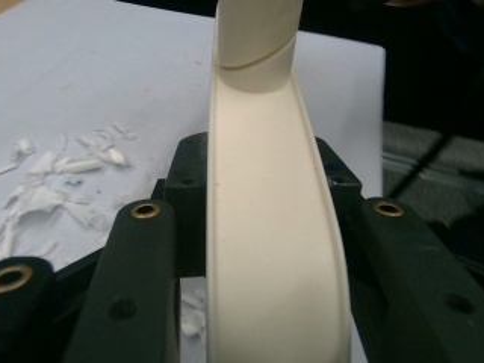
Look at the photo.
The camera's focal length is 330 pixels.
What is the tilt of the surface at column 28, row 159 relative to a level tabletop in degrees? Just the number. 0
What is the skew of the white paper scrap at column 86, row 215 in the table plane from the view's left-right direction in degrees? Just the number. 30
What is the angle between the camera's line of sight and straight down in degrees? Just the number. 44
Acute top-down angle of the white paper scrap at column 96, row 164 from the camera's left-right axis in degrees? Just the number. 19
